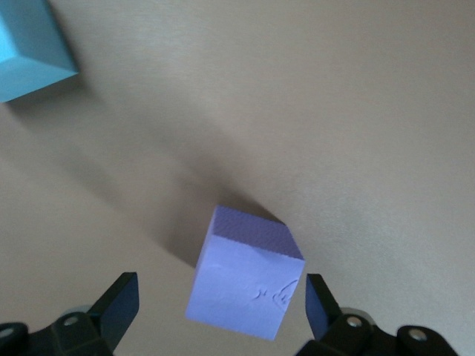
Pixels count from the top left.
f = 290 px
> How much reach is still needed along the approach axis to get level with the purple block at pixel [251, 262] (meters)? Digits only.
0.011
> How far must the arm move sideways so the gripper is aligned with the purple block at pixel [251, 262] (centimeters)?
right by 1.7
